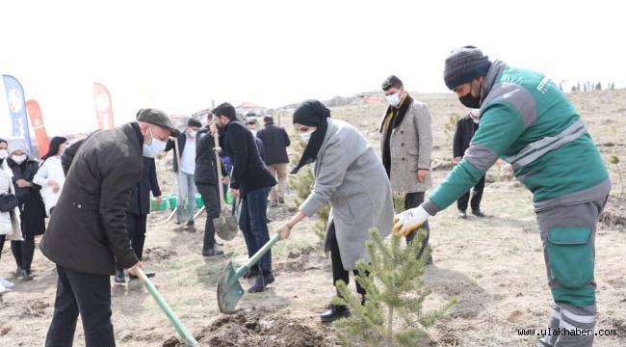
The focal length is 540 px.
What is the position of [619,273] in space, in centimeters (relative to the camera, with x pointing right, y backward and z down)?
(269, -474, 87)

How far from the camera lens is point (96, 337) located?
3096 mm

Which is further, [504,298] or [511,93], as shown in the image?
[504,298]

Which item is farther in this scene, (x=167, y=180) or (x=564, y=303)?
(x=167, y=180)

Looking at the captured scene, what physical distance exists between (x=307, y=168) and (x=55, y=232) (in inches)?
162

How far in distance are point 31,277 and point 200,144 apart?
2531 mm

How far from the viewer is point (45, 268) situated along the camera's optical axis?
7008 millimetres

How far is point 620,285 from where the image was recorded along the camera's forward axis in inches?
174

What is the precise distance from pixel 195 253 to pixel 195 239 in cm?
96

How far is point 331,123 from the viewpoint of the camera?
3871mm

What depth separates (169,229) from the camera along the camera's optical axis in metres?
9.15

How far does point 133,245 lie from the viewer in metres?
5.91

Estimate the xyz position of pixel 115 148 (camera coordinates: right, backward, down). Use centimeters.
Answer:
(-110, -300, -14)

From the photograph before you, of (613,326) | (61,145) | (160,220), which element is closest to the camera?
(613,326)

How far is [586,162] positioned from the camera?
8.37 feet

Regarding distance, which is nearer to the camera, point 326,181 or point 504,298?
point 326,181

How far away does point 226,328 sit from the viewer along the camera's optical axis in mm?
3891

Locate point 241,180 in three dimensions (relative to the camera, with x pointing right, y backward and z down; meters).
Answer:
(-0.68, -5.14, 0.07)

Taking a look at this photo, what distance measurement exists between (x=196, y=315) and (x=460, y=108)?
87.5ft

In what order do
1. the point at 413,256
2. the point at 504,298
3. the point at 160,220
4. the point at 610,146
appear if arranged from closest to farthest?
the point at 413,256
the point at 504,298
the point at 160,220
the point at 610,146

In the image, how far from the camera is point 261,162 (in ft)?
17.3

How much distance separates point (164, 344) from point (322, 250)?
3001 millimetres

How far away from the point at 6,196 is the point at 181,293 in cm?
224
